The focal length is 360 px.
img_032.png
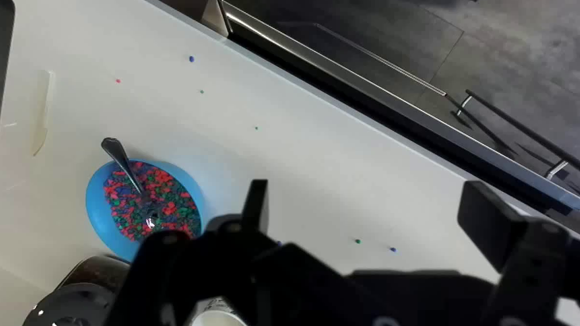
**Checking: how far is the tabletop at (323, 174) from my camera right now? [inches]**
19.7 in

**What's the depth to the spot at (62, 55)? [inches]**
20.1 in

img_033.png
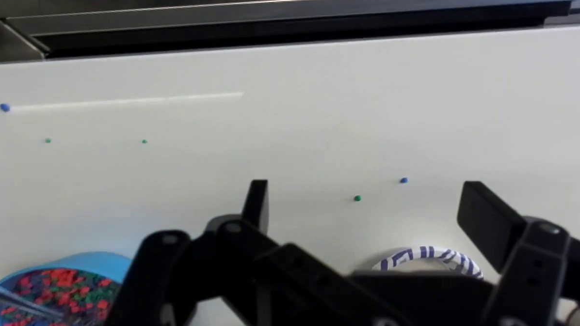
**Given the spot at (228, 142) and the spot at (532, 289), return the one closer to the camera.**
the spot at (532, 289)

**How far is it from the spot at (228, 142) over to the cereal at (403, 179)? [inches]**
7.4 in

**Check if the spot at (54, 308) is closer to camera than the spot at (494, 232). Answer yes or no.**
no

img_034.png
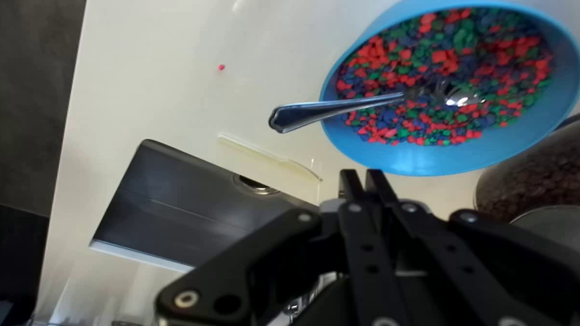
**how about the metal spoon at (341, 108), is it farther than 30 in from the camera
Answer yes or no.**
no

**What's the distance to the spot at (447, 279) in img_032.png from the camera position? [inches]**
3.7 in

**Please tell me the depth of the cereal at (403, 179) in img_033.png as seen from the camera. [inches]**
14.9 in

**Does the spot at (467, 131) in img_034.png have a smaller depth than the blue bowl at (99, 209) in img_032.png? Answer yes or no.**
yes

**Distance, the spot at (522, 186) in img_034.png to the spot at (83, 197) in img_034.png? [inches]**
25.6 in

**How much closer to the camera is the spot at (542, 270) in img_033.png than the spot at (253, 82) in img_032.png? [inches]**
15.1 in

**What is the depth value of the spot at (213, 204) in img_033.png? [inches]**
14.8 in

